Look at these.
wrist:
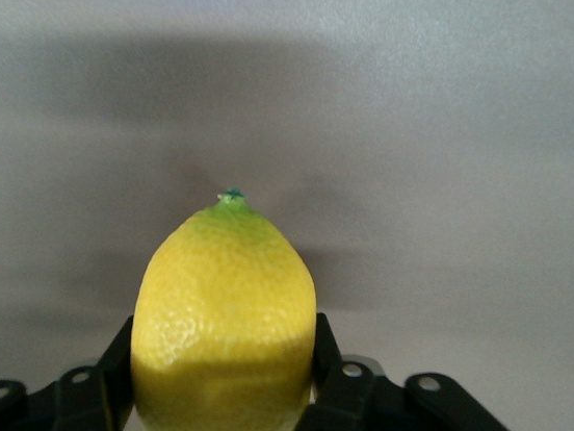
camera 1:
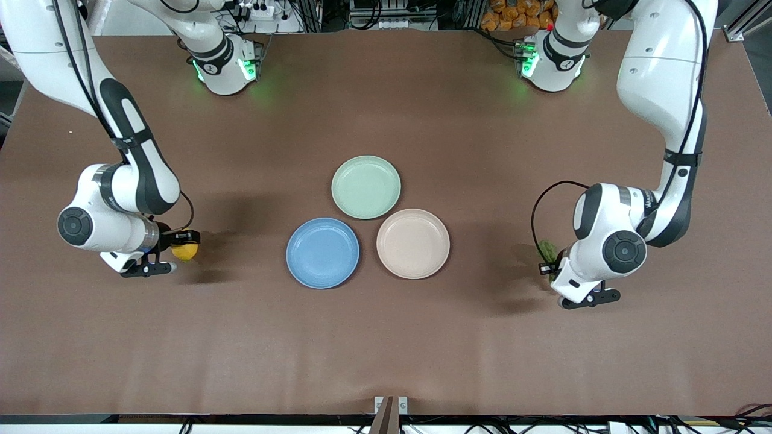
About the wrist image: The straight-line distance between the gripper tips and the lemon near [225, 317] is 5.9 centimeters.
